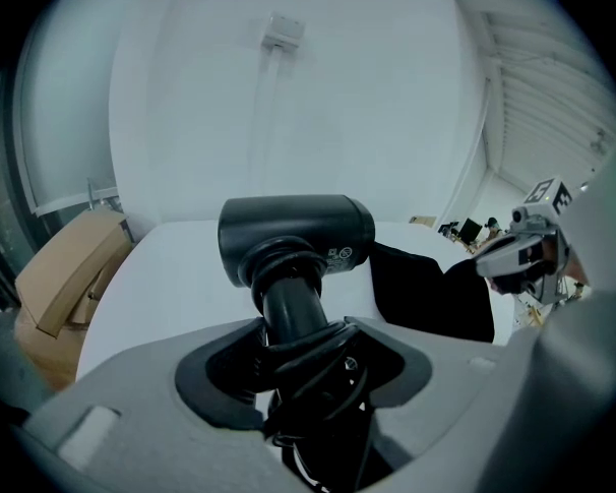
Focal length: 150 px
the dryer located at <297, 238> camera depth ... 11.3 cm.
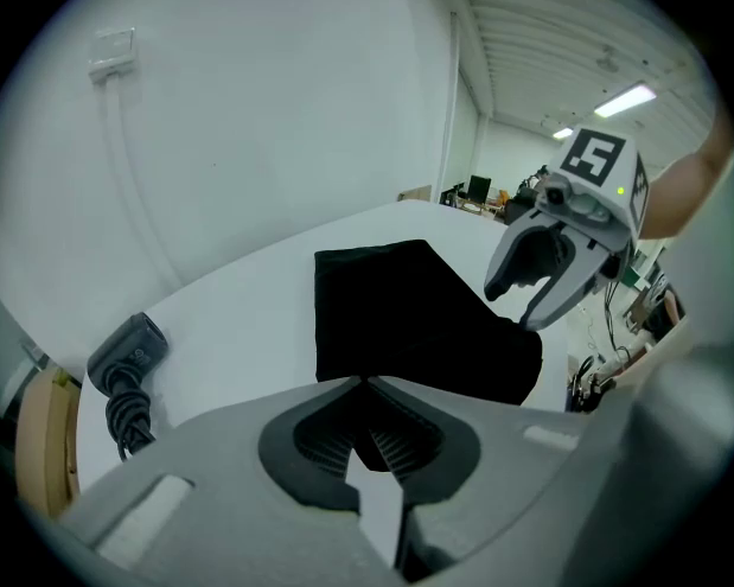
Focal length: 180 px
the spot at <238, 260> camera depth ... 35.0 cm.
